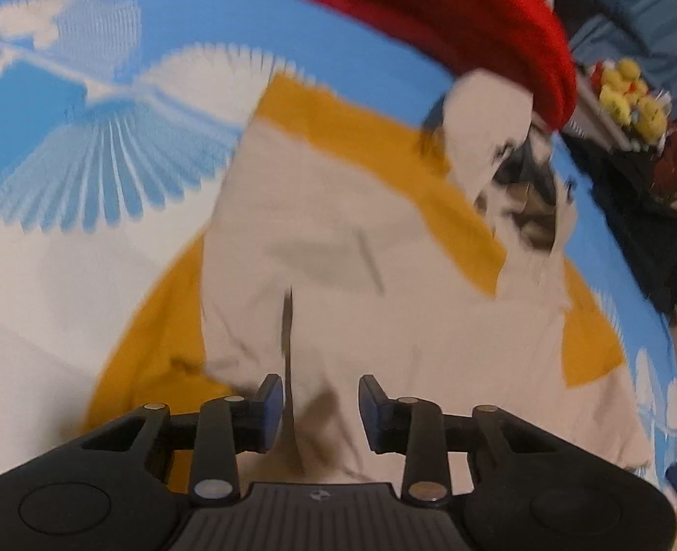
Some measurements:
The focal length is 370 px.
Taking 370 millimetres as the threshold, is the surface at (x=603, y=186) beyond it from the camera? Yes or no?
yes
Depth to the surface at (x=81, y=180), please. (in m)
0.207 metres
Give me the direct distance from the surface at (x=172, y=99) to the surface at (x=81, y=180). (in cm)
11.5 centimetres
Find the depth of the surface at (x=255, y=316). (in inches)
8.4 inches
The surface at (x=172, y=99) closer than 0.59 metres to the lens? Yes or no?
yes
